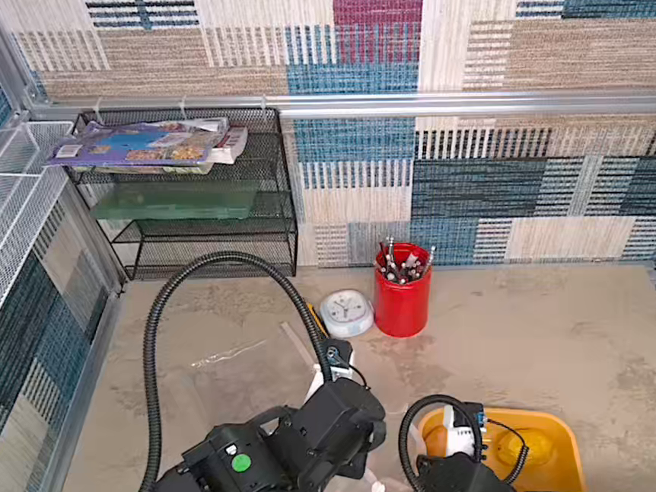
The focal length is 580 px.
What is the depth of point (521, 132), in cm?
103.2
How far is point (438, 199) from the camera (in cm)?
114.1
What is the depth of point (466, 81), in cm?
95.6
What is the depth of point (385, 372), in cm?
108.5
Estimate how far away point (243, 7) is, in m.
0.845
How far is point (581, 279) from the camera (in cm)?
122.2
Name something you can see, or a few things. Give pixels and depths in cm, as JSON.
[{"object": "black wire shelf rack", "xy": [186, 193], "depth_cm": 105.8}, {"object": "red ribbed pen cup", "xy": [401, 301], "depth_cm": 110.5}, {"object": "colourful book on rack", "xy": [171, 145], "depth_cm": 83.3}, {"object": "green tray in rack", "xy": [146, 199], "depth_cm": 100.1}, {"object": "white round clock", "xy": [343, 314], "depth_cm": 111.6}]
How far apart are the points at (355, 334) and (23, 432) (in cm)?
58.5
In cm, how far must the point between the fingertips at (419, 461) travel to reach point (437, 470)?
19.1
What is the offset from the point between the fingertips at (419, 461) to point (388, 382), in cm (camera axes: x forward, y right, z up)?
27.3, -3.6, 8.5
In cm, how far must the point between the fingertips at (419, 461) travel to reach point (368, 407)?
32.0
